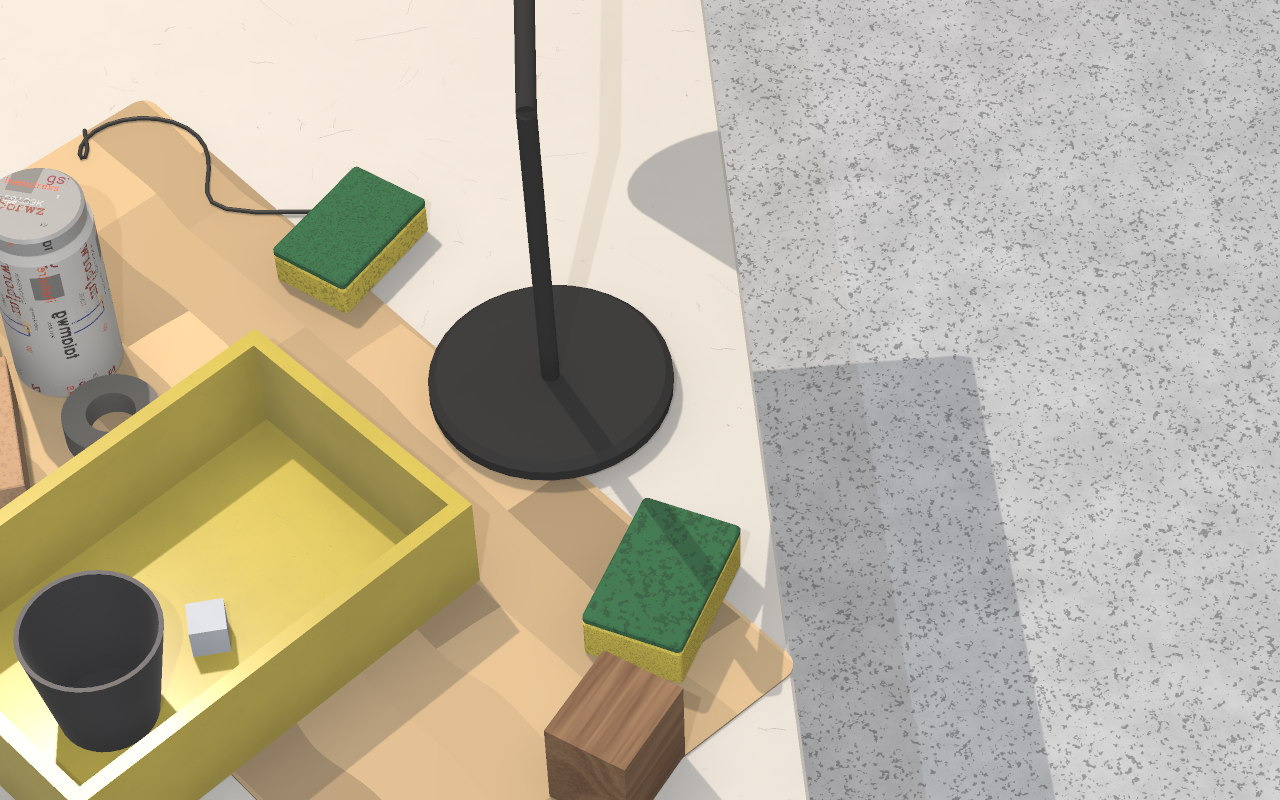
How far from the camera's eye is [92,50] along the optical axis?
2.340 meters

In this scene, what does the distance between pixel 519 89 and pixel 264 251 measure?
0.413 metres

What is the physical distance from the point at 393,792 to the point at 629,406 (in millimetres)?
309

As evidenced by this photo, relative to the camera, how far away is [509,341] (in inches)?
83.83

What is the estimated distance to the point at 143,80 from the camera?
2.320 m

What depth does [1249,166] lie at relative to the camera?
3172 millimetres

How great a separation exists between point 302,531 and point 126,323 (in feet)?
0.717

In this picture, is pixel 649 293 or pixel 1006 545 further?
pixel 1006 545

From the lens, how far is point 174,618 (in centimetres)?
201.3

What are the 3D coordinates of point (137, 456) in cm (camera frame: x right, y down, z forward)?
(-30.9, 3.5, 203.3)

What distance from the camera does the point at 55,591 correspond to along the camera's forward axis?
1.934m

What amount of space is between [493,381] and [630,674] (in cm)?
28.3

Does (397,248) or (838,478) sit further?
(838,478)

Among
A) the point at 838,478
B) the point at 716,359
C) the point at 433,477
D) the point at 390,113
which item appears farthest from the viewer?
the point at 838,478

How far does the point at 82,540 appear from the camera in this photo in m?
2.040

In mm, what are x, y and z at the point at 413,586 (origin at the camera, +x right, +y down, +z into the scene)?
(-135, 112, 1976)

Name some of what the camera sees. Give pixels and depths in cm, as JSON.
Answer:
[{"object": "sponge", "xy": [350, 239], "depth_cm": 217.3}]

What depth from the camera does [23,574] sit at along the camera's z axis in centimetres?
201.5
